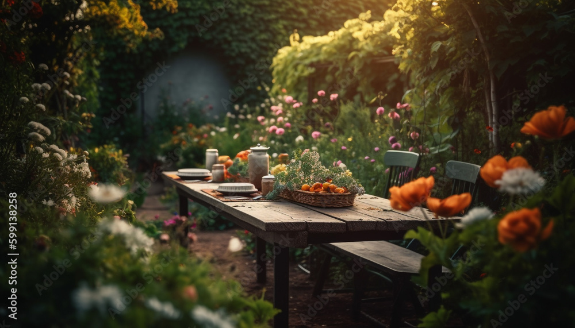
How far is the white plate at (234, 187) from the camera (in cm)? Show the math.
Endpoints: (216, 189), (257, 189)
Physical span ≈ 26.6 cm
Apparent span = 257 - 216 = 41 px
Focal length ≈ 500 px
Distance from the camera = focal length × physical span / apparent span = 500 × 26.6 / 41 = 324.4 cm
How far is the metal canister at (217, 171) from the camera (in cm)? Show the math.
Endpoints: (218, 163), (218, 182)
Physical span ≈ 14.7 cm
Apparent span = 182 - 163 = 19 px
Distance from the camera = focal length × physical span / apparent span = 500 × 14.7 / 19 = 386.8 cm
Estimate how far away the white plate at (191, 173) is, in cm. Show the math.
Endpoints: (176, 174), (211, 174)
Physical span ≈ 29.3 cm
Apparent span = 211 - 176 = 35 px
Distance from the camera = focal length × physical span / apparent span = 500 × 29.3 / 35 = 418.6 cm
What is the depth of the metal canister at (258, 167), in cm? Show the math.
Endpoints: (259, 143), (258, 190)
Physical span ≈ 32.7 cm
Apparent span = √((259 - 258)² + (190 - 143)²) = 47 px
Distance from the camera = focal length × physical span / apparent span = 500 × 32.7 / 47 = 347.9 cm
